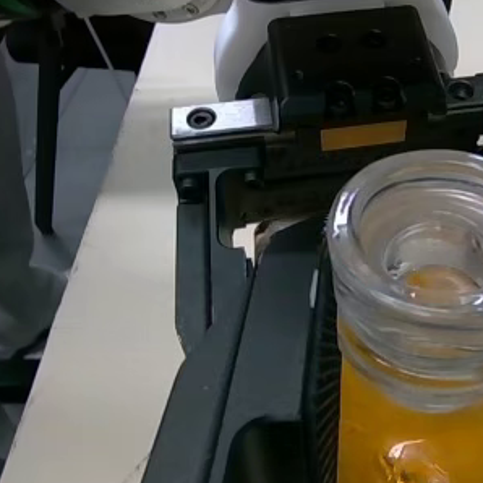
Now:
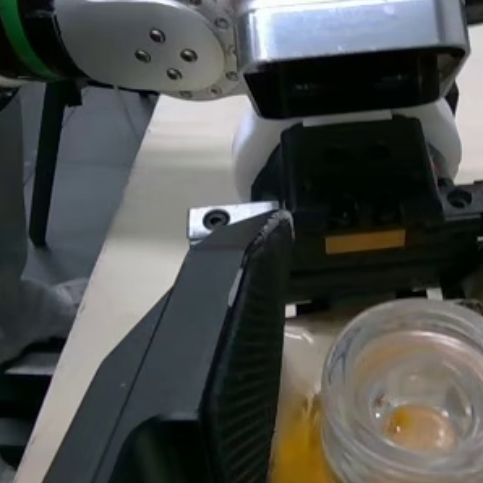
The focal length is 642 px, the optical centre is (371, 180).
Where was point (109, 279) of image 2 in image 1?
[101, 237]
